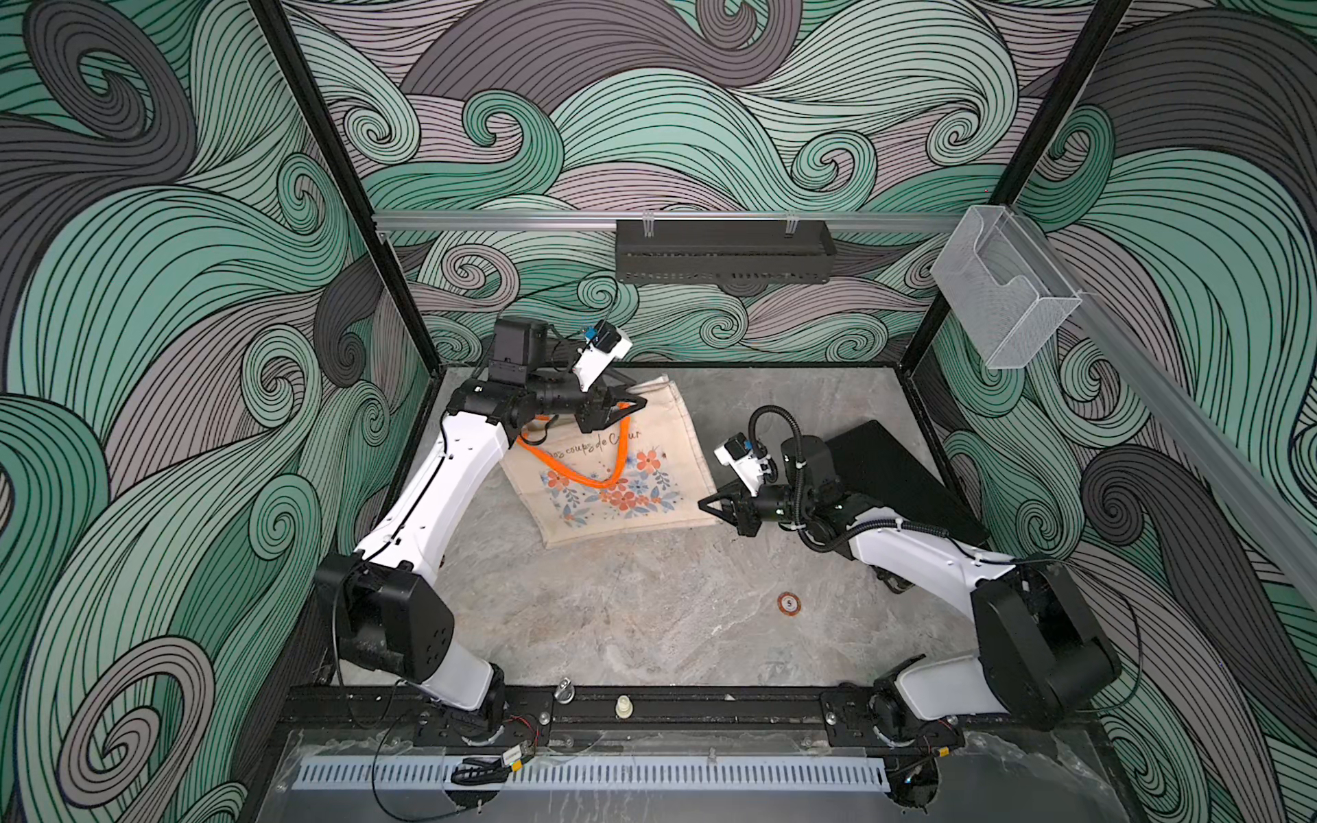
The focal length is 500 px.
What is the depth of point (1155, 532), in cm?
67.5
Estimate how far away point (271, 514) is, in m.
0.747
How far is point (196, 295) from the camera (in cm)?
62.0
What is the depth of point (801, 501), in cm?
68.3
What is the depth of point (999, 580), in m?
0.465
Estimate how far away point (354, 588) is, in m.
0.457
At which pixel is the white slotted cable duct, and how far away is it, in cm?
(510, 773), 70.8 cm
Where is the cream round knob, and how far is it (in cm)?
(625, 708), 72.6 cm
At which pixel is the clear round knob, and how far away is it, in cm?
(566, 693), 75.1 cm
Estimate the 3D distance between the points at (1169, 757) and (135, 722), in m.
1.255
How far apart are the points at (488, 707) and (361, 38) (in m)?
0.982
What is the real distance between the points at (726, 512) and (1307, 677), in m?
0.635
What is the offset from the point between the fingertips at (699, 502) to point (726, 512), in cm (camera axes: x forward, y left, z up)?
-2.5, -4.2, -1.2
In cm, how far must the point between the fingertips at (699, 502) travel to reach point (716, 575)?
16.7
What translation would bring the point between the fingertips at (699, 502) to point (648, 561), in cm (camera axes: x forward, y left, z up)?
9.2, 8.4, -12.7
